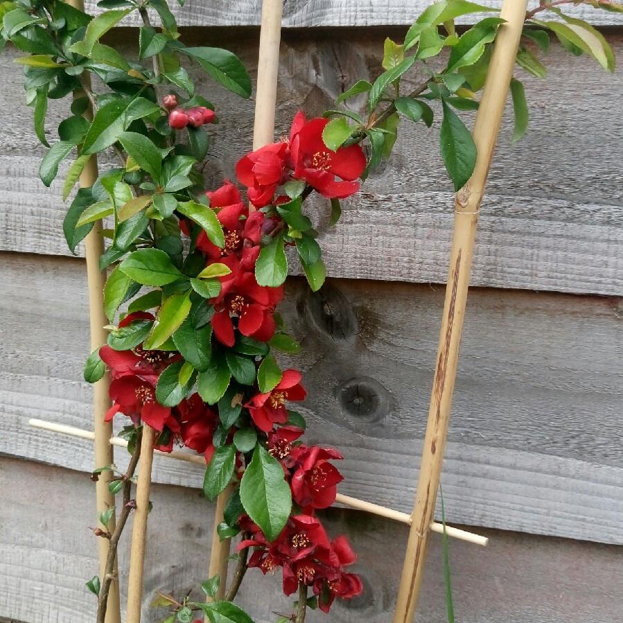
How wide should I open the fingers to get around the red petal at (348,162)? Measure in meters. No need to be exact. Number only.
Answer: 0.02
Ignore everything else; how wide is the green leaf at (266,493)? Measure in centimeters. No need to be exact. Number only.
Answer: 3
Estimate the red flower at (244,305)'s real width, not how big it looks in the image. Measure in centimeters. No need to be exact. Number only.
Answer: 5
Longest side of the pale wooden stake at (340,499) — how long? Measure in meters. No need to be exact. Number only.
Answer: 0.33
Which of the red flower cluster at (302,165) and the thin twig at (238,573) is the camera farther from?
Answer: thin twig
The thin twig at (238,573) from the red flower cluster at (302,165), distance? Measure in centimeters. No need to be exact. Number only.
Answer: 28
